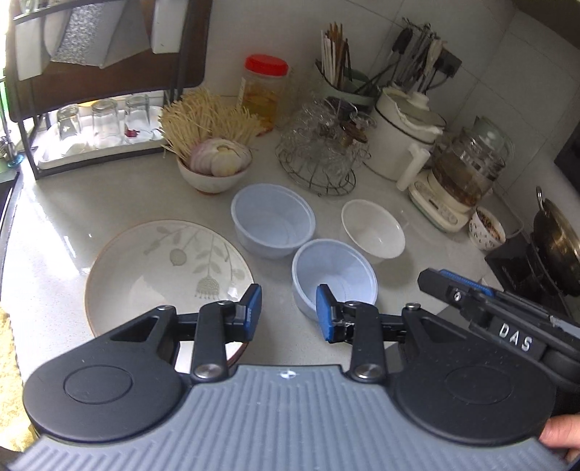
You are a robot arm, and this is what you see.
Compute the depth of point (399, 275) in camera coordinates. 433 mm
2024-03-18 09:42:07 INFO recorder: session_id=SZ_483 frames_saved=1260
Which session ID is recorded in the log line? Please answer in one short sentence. The recorded session ID is SZ_483.
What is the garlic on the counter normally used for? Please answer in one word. Cooking
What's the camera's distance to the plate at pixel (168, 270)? 297 mm
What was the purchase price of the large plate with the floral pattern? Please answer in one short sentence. The price of the plate cannot be determined from the photo.
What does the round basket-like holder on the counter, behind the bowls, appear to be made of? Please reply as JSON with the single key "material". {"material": "metal wire"}
